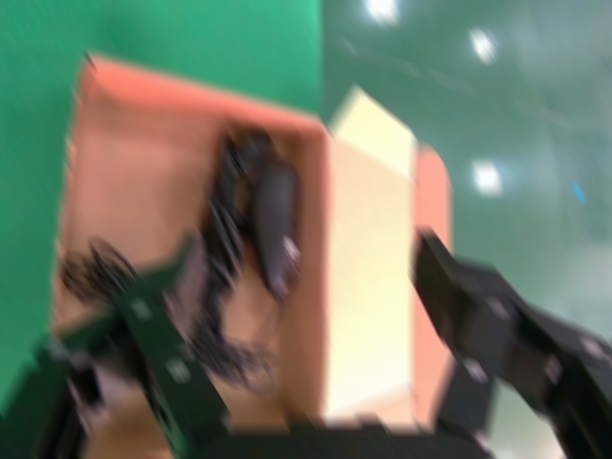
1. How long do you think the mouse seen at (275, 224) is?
about 10.3 cm
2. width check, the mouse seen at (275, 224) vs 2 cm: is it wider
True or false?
true
